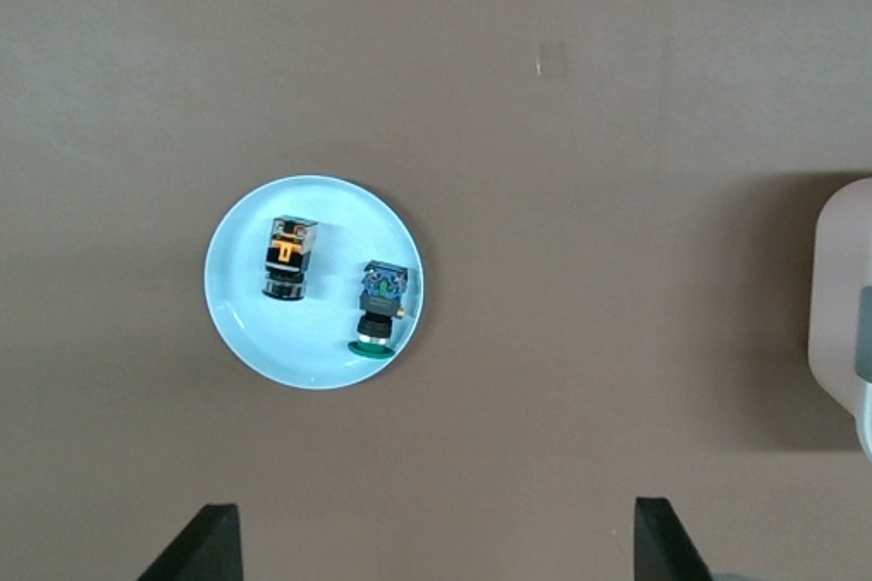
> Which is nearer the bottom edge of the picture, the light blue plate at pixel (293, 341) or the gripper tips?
the gripper tips
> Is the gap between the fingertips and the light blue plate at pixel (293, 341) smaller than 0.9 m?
yes
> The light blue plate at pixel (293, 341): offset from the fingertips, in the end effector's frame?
left by 0.156 m, down by 0.043 m, forward by 0.410 m
